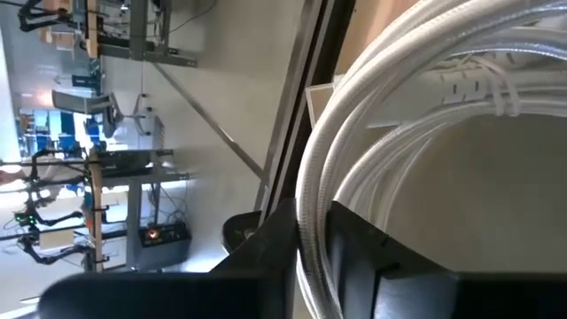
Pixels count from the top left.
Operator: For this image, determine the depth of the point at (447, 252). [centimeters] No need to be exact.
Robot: About 15 cm
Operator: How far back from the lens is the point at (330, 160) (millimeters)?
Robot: About 90 mm
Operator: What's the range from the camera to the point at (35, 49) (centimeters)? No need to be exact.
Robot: About 300 cm
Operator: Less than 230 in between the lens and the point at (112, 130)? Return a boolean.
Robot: True
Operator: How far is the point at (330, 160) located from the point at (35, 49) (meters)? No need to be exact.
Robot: About 4.11 m
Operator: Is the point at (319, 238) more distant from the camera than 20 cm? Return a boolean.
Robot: False
